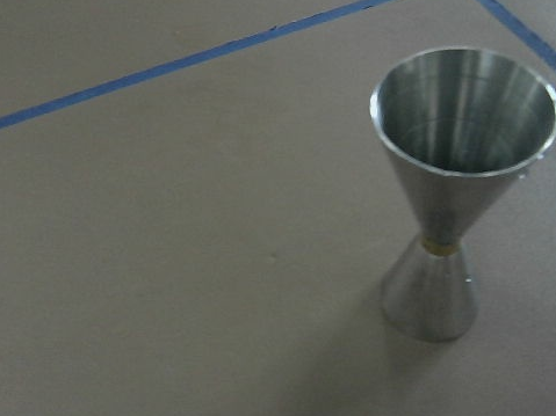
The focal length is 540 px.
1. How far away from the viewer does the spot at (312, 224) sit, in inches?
About 10.4 in.
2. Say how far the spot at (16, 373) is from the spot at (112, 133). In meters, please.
Roughly 0.142 m.
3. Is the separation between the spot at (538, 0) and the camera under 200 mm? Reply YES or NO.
NO
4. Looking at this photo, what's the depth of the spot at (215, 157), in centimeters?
That's 29.9 cm.
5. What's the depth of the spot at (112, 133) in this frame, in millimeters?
I'd estimate 319 mm.
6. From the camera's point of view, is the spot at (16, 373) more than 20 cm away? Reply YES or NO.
YES
